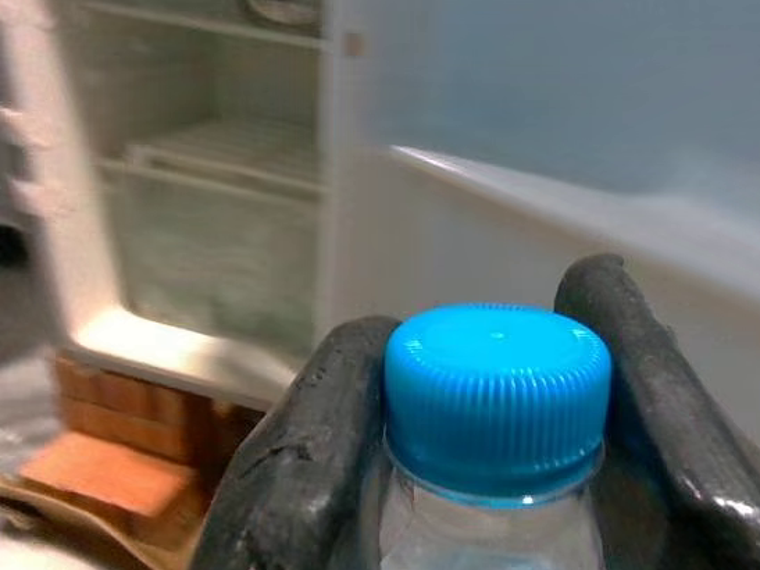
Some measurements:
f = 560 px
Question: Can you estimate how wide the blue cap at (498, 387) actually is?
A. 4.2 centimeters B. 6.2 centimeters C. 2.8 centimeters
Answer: C.

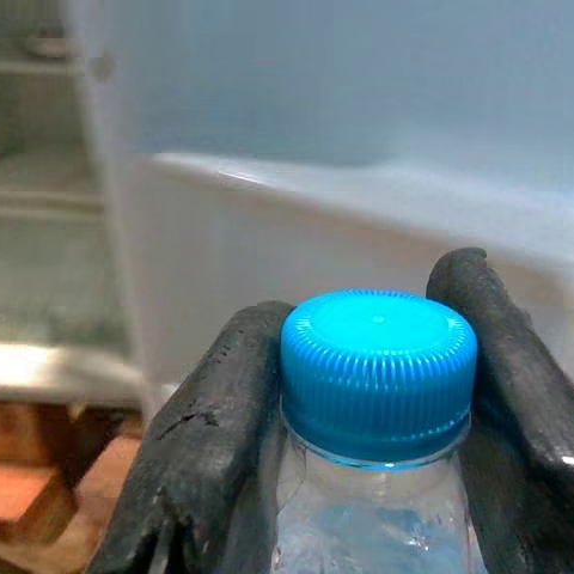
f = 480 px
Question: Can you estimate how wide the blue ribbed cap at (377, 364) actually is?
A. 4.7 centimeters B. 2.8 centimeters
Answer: B.

